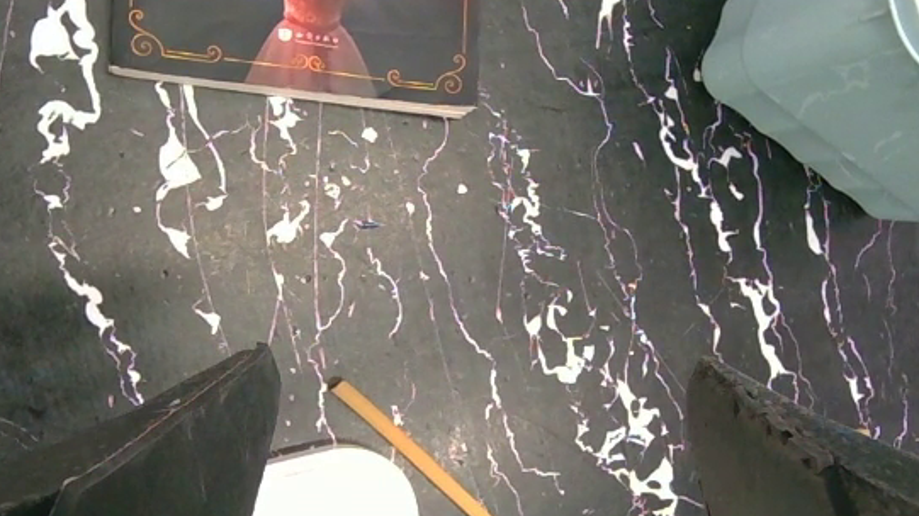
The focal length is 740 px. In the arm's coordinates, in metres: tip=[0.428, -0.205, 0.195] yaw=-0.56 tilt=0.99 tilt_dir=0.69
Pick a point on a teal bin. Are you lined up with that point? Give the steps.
Teal bin: at (907, 60)
Spot straight below the gripper: (296, 336)
Error right in the picture ~ 0.203 m
Error up in the picture ~ 0.109 m
Picture right, in the arm's axes = (cos(yaw), sin(yaw)) = (cos(-0.56), sin(-0.56)) = (0.847, -0.531)
Picture up, in the arm's axes = (-sin(yaw), cos(yaw)) = (0.531, 0.847)
Move = error right * picture right + error up * picture up = 0.203 * (0.847, -0.531) + 0.109 * (0.531, 0.847) = (0.230, -0.015) m
Target = tip + move = (0.428, -0.205) + (0.230, -0.015) = (0.658, -0.220) m
Length of the move = sqrt(0.230**2 + (-0.015)**2) = 0.230 m
Lined up (within 0.02 m)? 0.230 >= 0.02, so no
